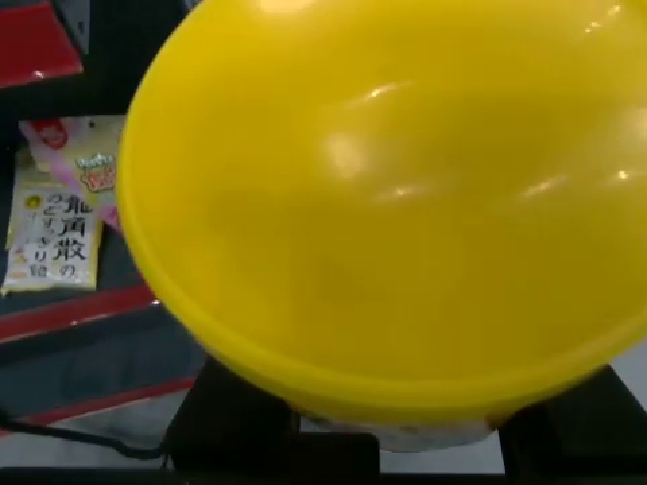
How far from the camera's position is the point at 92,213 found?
0.69 meters

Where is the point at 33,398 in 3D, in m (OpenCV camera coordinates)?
(-0.639, 0.344, 1.020)

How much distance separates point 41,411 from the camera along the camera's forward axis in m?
1.01

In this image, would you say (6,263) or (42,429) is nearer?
(6,263)

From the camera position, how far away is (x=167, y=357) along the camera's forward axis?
103.3 centimetres

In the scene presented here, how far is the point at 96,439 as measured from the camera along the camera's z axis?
104.3cm

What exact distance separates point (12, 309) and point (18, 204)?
16.2 centimetres

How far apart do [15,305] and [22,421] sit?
0.51 meters

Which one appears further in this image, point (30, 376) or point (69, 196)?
point (30, 376)

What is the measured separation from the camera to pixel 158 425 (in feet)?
3.44

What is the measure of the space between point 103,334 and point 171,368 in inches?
7.26

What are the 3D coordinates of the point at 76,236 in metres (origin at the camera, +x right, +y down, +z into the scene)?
(-0.359, -0.009, 0.670)

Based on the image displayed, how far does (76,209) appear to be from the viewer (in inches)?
27.04

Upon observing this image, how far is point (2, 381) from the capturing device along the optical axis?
103.5 cm

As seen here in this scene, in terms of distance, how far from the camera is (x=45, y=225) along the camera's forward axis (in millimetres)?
676

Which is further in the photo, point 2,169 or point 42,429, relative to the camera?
point 42,429

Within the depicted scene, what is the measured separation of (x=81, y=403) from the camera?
1019 mm

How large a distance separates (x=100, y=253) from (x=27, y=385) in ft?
1.87

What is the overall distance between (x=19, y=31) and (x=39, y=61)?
0.058 feet

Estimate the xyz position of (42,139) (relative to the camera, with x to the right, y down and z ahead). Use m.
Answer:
(-0.336, -0.124, 0.554)

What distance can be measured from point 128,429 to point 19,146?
2.172 ft
